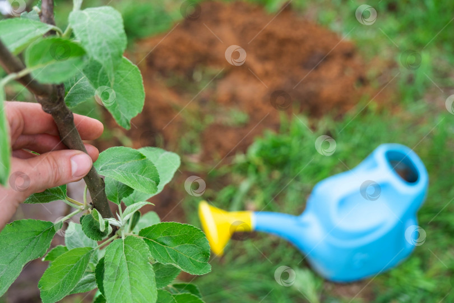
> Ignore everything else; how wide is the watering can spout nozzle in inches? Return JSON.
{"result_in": 3.1}
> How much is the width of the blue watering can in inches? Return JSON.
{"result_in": 6.4}
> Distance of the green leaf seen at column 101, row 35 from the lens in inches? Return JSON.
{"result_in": 13.2}
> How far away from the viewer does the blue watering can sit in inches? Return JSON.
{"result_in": 34.2}
